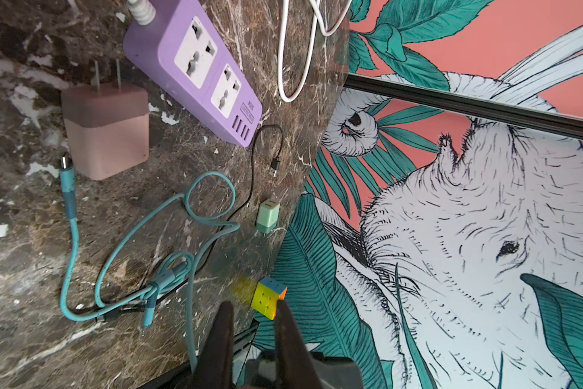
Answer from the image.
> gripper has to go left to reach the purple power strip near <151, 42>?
Yep.
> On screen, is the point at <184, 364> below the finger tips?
Yep.
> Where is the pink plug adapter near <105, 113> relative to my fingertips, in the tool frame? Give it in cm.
The hand-frame displacement from the fingertips to the pink plug adapter near <105, 113> is 7.9 cm to the left, 4.3 cm up and 7.9 cm forward.
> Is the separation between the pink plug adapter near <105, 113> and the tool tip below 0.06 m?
Nope.
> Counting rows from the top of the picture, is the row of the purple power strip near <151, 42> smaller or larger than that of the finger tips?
The row number is smaller for the purple power strip near <151, 42>.
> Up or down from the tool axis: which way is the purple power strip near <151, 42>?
To aim directly at the purple power strip near <151, 42>, the end effector must shift, in its own frame, up.
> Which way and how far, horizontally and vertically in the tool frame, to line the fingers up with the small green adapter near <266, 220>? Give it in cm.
Go 2.4 cm to the right and 21.3 cm down.
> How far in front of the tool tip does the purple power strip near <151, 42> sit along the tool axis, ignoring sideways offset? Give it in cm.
11.2 cm from the fingertips.
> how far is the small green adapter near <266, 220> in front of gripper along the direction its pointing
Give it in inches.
Something like 12.4 in.
